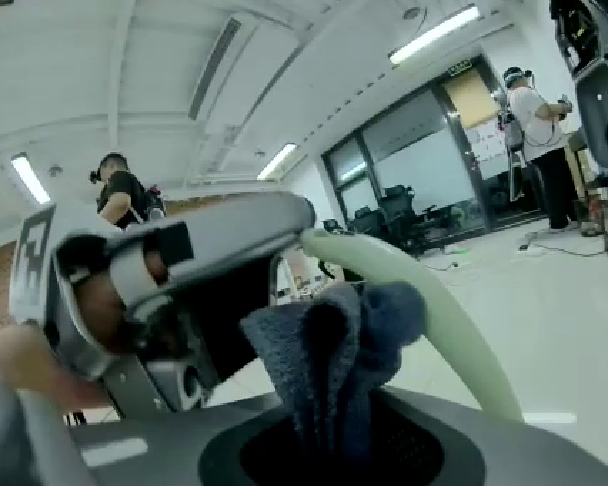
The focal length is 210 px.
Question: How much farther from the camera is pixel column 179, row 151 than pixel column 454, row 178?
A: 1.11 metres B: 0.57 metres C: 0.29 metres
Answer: B

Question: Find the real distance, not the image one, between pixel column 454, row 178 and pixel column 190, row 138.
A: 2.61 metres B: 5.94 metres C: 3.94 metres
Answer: C

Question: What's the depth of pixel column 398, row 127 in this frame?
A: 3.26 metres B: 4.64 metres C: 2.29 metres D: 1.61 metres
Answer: A

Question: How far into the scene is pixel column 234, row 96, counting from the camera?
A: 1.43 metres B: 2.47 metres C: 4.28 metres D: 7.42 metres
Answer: B

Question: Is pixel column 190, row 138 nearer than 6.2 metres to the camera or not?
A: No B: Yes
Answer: B

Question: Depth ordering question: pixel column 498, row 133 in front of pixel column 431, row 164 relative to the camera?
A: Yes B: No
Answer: A

